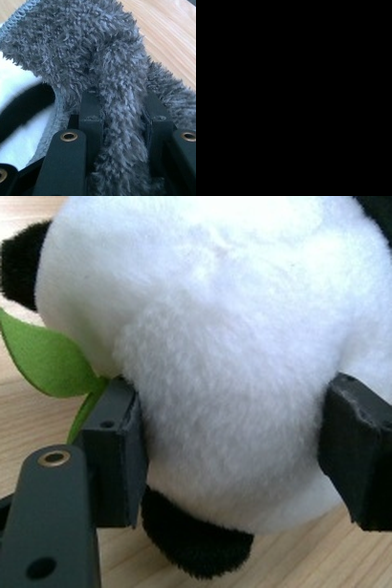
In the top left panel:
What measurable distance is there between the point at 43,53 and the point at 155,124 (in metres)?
0.06

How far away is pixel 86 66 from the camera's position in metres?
0.10

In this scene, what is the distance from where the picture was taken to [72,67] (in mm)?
99

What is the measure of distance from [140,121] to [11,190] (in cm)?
4.9

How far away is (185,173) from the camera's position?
59 millimetres

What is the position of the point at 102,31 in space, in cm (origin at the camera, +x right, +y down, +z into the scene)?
(0.2, -3.0, 9.1)

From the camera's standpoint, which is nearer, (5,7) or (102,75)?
(102,75)

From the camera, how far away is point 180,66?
0.969 ft

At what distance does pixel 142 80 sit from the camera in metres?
0.09

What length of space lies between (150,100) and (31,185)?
54 mm

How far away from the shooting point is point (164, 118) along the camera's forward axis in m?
0.08

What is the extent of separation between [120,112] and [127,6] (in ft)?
1.02

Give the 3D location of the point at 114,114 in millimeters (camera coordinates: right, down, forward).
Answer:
(6, 6, 80)

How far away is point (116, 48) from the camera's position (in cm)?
9.0

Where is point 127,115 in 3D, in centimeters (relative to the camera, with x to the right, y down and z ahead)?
(1.1, 0.6, 7.9)

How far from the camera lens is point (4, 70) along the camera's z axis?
0.17 meters

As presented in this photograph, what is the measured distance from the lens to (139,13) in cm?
33.8

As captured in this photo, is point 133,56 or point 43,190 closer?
point 43,190

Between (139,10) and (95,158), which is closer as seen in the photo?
(95,158)

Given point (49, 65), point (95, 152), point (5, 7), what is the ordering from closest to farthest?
point (95, 152) → point (49, 65) → point (5, 7)

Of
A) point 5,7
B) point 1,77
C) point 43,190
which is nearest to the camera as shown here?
point 43,190

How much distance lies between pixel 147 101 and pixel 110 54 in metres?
0.03
